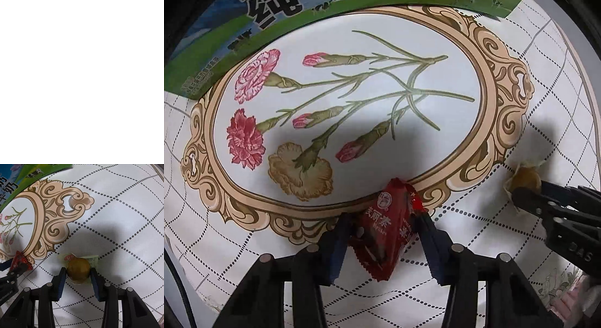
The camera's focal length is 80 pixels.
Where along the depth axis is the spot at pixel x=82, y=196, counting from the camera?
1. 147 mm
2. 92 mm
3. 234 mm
2
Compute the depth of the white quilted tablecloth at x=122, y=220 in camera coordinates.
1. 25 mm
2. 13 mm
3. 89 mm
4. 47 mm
3
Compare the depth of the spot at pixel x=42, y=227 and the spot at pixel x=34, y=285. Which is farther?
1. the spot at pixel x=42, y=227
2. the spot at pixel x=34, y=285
2
